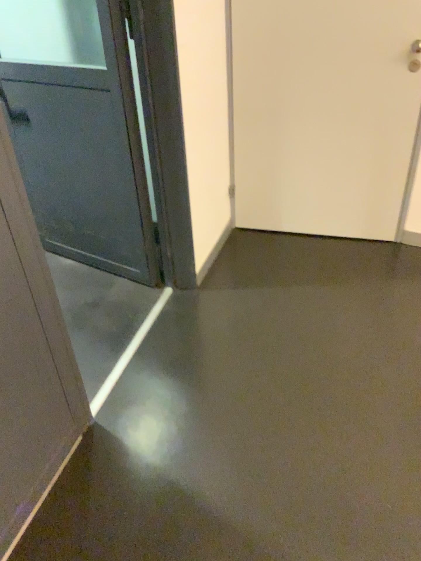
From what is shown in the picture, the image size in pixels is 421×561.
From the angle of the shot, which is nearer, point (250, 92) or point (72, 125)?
point (72, 125)

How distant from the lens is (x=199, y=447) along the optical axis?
1618 millimetres

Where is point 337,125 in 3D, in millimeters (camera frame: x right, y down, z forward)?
(651, -760, 2389)

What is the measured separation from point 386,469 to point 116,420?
3.09 ft

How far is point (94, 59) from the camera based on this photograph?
1.89 metres

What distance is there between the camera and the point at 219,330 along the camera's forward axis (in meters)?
2.11

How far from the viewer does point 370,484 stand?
58.1 inches

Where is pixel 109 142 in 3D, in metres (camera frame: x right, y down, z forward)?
(-0.44, -0.58, 2.05)

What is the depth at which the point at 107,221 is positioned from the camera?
7.69ft

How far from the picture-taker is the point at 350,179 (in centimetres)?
253

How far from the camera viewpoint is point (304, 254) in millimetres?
2627

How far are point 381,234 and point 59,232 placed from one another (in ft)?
5.94

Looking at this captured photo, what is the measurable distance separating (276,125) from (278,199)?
1.41 ft

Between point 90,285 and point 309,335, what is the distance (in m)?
1.19

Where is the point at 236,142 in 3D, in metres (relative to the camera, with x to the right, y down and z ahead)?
(0.15, -0.73, 2.59)

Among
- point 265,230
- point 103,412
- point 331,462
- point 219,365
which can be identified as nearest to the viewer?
point 331,462

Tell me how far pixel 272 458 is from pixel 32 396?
2.60 ft

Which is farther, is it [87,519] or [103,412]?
[103,412]

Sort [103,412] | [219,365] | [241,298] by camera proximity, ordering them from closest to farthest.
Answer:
[103,412]
[219,365]
[241,298]

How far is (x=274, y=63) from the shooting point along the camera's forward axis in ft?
7.58

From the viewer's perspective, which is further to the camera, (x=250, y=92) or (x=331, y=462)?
(x=250, y=92)

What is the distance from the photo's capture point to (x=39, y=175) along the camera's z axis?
245 cm

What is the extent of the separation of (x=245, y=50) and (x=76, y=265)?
1444 millimetres
